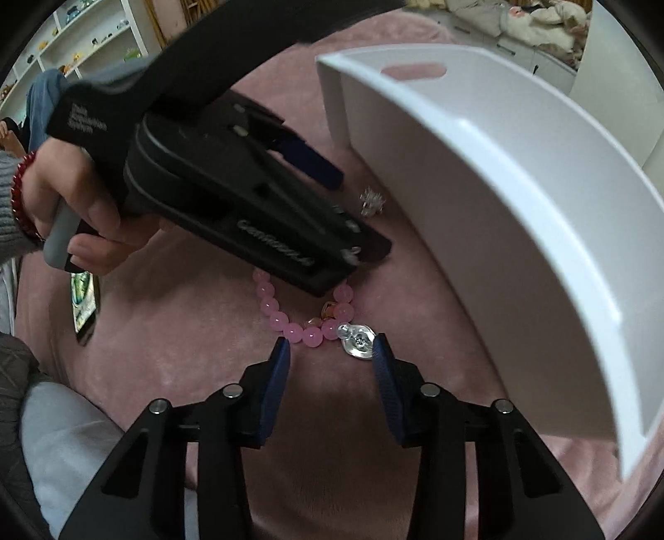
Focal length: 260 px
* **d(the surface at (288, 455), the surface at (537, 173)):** 29.3 centimetres
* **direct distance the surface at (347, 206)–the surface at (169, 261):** 14.6 centimetres
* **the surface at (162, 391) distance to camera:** 13.1 centimetres
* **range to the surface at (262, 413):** 6.5 centimetres
